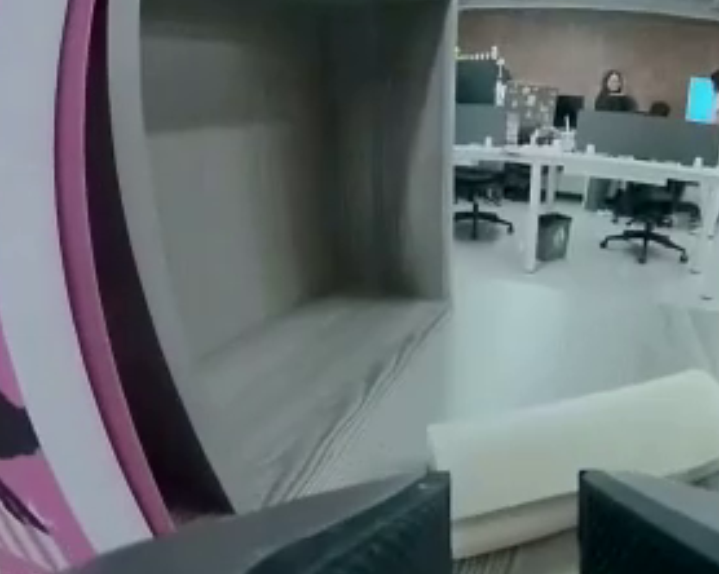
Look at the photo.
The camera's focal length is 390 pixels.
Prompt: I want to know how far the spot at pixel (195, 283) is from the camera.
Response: 30.6 centimeters

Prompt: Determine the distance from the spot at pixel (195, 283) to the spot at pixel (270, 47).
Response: 19.5 centimeters

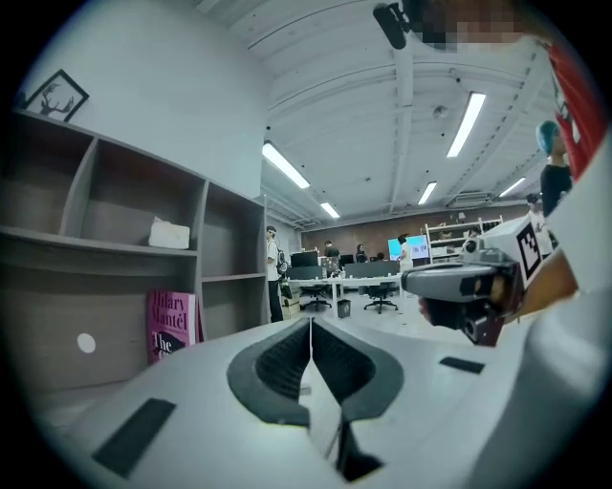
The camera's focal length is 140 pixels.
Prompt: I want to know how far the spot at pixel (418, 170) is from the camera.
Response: 266.8 centimeters

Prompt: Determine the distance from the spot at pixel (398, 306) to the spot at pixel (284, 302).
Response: 244.1 centimeters

